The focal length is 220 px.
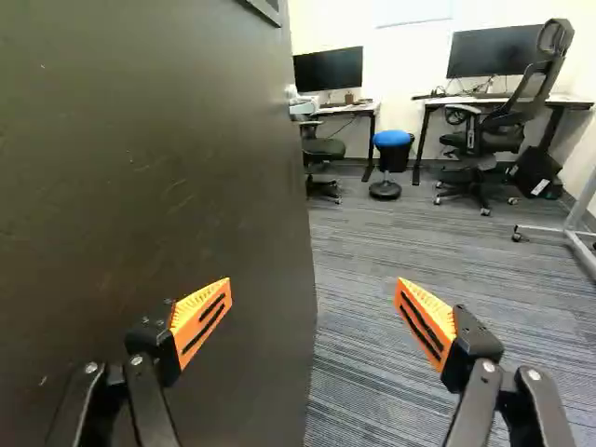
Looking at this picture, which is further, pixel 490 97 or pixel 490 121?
pixel 490 97

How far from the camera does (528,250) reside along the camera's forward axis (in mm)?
1425

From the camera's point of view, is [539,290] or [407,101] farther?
[407,101]

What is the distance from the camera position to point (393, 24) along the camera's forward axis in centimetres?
222.5

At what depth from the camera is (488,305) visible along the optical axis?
3.721 feet

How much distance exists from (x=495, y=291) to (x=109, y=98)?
162.9 centimetres

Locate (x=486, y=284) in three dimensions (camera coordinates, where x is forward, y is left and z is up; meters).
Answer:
(1.242, -1.023, -0.292)

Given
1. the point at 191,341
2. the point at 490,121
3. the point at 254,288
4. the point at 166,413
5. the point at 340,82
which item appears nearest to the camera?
the point at 166,413

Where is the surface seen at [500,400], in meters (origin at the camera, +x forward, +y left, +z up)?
(0.099, -0.090, -0.078)

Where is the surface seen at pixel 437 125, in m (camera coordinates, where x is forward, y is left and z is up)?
(2.512, -1.494, 1.231)

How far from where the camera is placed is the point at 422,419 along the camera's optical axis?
2.604ft

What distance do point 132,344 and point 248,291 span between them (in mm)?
212

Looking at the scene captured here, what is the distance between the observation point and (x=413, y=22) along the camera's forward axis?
2172mm

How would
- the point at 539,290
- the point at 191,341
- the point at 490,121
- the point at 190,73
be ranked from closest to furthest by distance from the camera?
the point at 191,341
the point at 190,73
the point at 539,290
the point at 490,121

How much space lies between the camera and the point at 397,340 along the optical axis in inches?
40.97

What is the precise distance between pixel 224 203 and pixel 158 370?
7.17 inches

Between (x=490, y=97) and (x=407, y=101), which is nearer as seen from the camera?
(x=490, y=97)

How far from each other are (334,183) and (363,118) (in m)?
0.99

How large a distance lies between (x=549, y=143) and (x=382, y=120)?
1.64m

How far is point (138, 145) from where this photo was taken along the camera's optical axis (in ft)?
0.49

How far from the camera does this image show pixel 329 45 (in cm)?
251.6

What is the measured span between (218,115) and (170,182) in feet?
0.35

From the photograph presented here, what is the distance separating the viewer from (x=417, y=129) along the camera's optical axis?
8.637 ft
